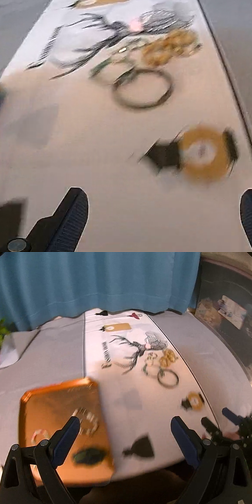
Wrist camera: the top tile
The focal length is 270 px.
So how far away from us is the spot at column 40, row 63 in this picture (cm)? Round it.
Roughly 37 centimeters from the viewpoint.
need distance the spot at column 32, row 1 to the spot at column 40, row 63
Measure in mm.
I'd say 325 millimeters.
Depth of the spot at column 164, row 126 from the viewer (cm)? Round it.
25 centimeters or so.
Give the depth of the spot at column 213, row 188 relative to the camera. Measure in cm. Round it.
I'd estimate 19 centimeters.
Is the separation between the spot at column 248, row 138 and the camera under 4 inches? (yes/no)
No
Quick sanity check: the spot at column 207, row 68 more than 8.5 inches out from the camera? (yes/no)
Yes
